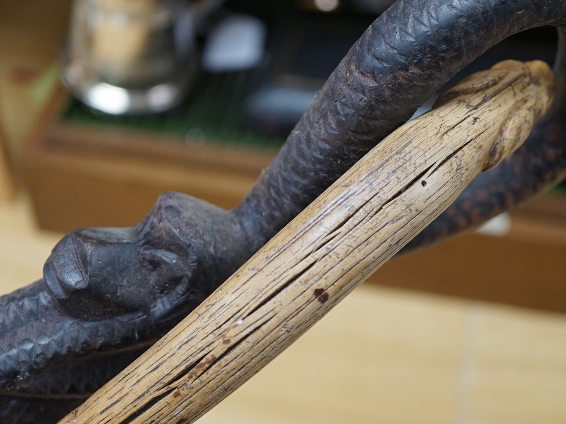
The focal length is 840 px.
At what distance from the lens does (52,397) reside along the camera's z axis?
1.30 ft

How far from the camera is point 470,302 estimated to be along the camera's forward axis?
0.90 metres

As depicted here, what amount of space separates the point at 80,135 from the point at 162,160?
90 millimetres

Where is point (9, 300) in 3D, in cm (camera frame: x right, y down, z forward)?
(-12, 4, 38)

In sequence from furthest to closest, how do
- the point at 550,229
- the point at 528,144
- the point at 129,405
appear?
the point at 550,229
the point at 528,144
the point at 129,405

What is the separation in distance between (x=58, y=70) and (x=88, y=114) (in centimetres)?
15

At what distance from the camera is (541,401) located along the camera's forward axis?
0.83 meters

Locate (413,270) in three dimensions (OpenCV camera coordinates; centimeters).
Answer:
(14, 6, 89)

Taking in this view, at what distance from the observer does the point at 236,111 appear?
924mm

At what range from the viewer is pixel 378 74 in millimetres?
332

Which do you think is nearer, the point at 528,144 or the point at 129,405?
the point at 129,405

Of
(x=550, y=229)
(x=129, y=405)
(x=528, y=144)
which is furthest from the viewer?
(x=550, y=229)

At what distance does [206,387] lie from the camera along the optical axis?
0.34 meters

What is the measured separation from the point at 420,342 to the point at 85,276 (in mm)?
577

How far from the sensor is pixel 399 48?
0.33m

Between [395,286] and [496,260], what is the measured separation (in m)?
0.12

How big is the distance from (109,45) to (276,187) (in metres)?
0.56

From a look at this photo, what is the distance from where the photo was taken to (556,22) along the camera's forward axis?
1.14 ft

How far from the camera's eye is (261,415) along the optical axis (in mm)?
814

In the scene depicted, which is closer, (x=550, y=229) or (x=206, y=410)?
(x=206, y=410)

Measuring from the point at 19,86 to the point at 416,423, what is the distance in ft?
2.13

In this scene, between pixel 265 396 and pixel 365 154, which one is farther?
pixel 265 396

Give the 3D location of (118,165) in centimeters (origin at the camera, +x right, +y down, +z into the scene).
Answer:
(-17, -5, 87)
